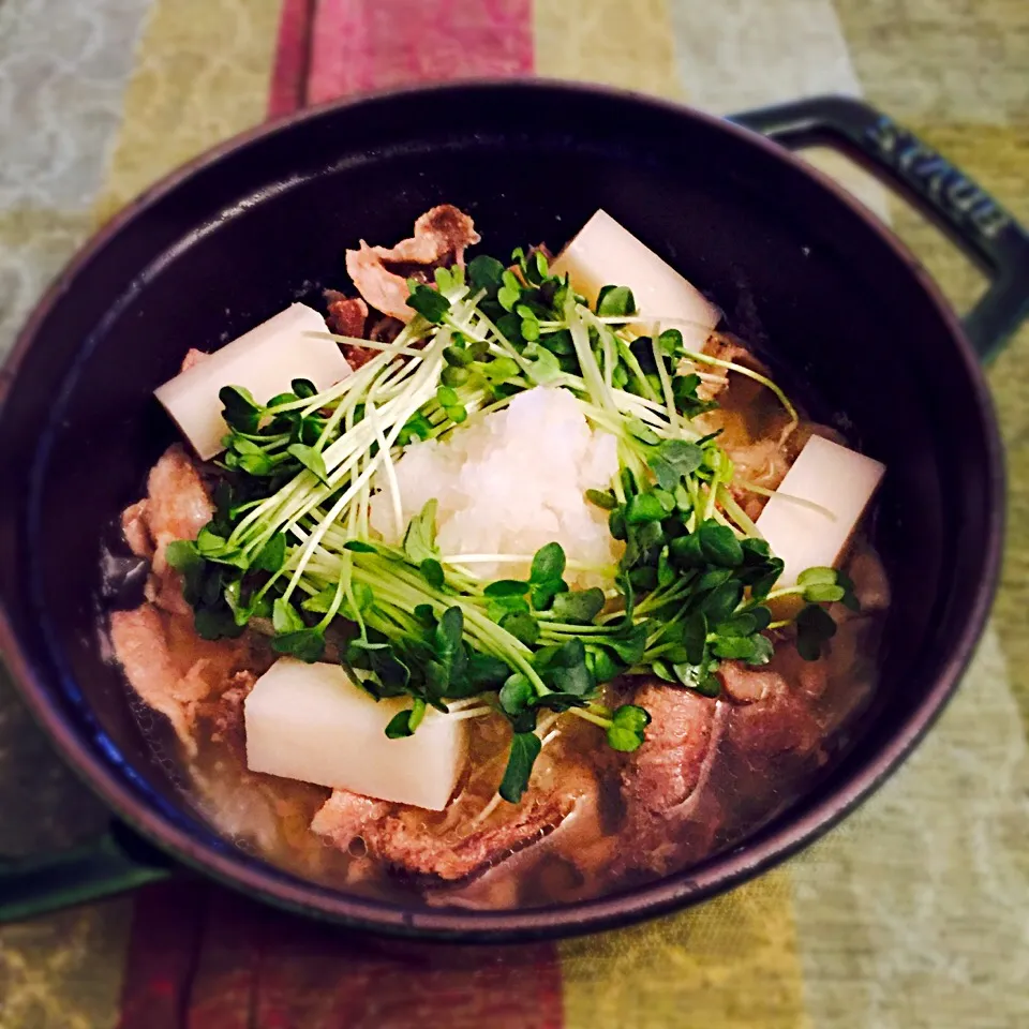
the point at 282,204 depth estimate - 0.348m.
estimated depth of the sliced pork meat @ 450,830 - 0.319m.
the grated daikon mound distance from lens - 0.323m.
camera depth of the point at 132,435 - 0.351m.
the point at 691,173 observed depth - 0.348m.
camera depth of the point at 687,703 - 0.316m.
